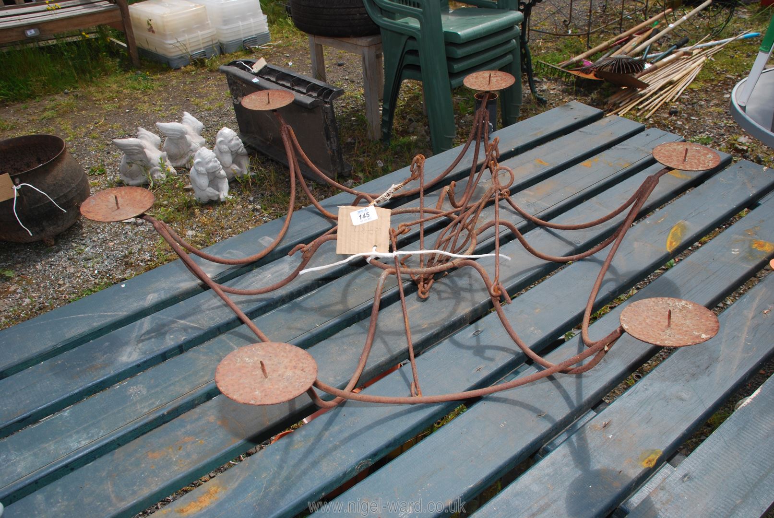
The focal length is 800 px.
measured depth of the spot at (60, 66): 4.24 m
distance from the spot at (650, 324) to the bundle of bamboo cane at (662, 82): 2.59 m
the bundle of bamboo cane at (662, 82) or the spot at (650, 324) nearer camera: The spot at (650, 324)
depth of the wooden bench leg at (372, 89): 3.35 m
